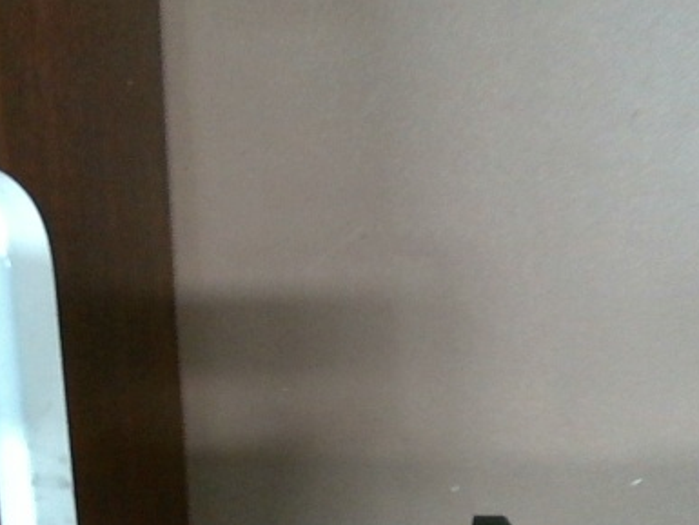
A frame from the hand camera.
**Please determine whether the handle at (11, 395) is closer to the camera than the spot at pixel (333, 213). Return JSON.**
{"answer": true}

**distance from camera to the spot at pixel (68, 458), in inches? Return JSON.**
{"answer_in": 5.0}

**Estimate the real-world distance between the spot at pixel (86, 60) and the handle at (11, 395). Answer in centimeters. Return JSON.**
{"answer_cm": 12.5}

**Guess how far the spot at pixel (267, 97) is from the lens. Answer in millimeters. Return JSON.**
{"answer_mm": 266}

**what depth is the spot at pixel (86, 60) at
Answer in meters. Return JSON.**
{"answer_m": 0.209}

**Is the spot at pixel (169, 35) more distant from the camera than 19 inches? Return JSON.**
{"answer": false}

